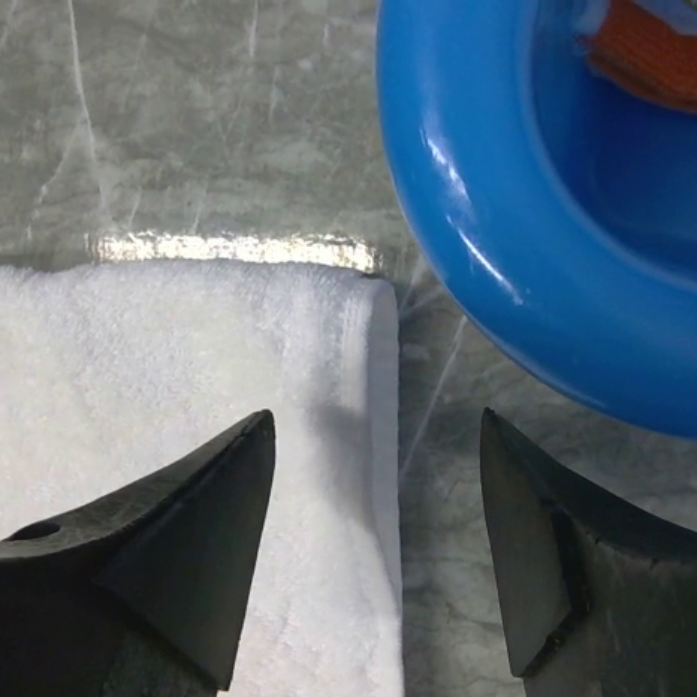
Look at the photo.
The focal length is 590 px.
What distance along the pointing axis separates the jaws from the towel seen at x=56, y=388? about 1.6 inches
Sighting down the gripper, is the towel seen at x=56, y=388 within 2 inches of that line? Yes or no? no
